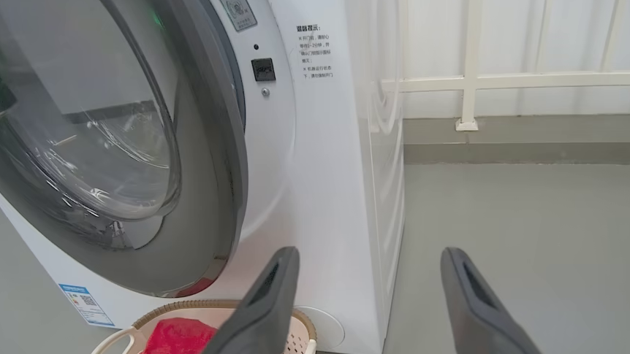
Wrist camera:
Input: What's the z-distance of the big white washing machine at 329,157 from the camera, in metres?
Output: The depth is 0.40 m.
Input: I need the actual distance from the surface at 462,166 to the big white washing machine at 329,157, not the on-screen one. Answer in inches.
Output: Best guess: 35 in.
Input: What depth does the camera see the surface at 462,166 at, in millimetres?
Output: Somewhere near 1159 mm.
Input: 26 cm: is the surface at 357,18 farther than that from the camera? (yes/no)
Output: Yes.
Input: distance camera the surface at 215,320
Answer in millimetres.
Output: Roughly 557 mm from the viewpoint.
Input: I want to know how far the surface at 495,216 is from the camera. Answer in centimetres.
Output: Approximately 88 cm.
